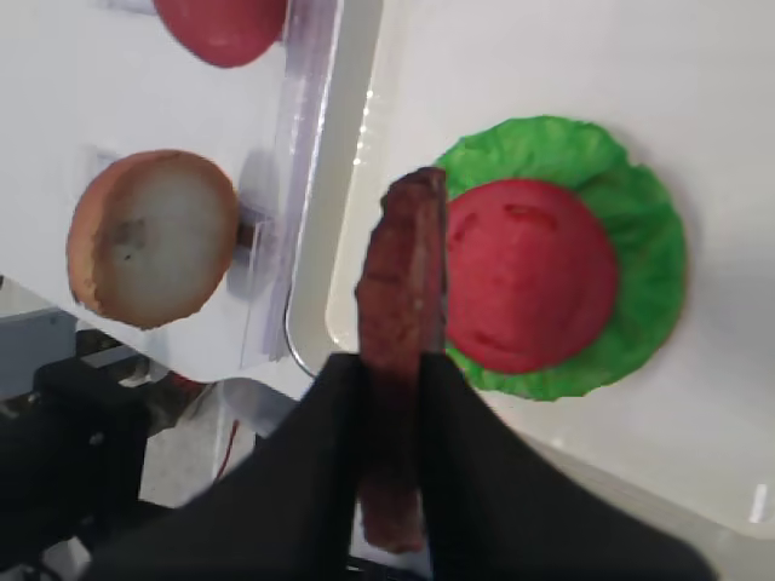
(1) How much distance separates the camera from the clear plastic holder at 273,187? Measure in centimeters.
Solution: About 33.9 cm
